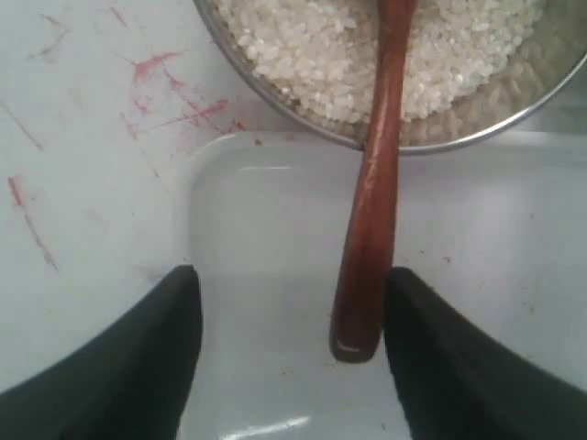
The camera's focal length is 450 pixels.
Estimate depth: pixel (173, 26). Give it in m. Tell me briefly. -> The photo places pixel (173, 26) at a depth of 0.181 m.
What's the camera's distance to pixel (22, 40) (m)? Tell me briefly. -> The camera is separated from pixel (22, 40) by 0.173 m.
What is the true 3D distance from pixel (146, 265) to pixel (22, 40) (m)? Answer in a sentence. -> A straight line from pixel (146, 265) to pixel (22, 40) would be 0.101 m long.
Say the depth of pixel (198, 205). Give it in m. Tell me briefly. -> The photo places pixel (198, 205) at a depth of 0.197 m.
